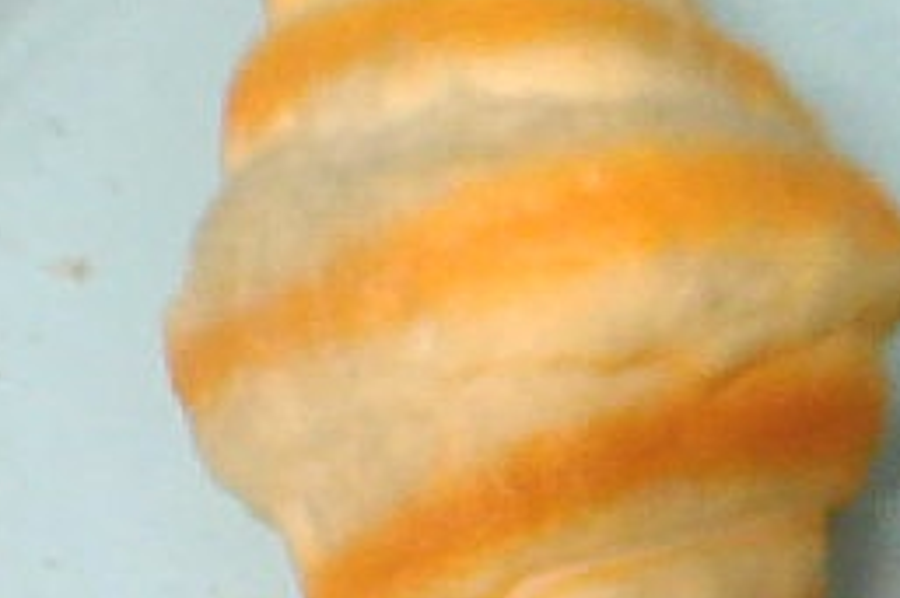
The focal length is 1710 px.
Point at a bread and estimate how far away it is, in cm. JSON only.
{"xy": [541, 299], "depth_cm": 17.1}
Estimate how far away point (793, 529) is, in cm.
17.8
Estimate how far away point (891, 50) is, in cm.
23.0
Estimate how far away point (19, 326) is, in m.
0.225
